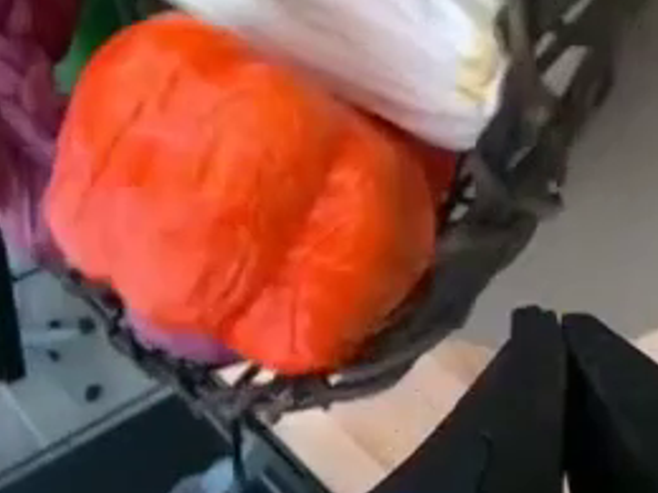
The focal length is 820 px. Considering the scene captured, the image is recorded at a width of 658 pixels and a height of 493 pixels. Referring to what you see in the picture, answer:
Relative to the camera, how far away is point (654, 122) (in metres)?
0.221

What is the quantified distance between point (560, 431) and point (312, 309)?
0.087 metres

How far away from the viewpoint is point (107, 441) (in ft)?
8.476

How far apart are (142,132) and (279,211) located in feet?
0.098

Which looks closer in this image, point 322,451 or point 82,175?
point 82,175

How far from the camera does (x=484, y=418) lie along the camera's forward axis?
0.240 ft

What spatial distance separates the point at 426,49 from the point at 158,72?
50 millimetres

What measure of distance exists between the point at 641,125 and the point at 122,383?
128.11 inches

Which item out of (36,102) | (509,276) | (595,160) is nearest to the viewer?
(36,102)

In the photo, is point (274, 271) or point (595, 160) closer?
point (274, 271)

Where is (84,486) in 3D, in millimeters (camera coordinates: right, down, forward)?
(-643, 652, 2438)

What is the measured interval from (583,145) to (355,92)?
110 millimetres

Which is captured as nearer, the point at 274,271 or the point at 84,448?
the point at 274,271

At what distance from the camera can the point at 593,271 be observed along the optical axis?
256mm

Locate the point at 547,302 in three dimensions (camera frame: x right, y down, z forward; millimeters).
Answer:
(76, 19, 277)

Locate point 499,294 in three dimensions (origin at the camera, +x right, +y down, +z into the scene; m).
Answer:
(0.063, 0.018, 0.296)

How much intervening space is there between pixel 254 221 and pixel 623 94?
0.128 metres

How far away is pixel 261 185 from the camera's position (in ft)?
0.492

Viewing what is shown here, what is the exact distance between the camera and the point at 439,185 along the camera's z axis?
0.528 feet

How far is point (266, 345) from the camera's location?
0.517 ft

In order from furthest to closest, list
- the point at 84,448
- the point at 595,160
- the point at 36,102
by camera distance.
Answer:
the point at 84,448
the point at 595,160
the point at 36,102

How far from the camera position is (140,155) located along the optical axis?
0.521ft

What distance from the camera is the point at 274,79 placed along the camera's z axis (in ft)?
0.505
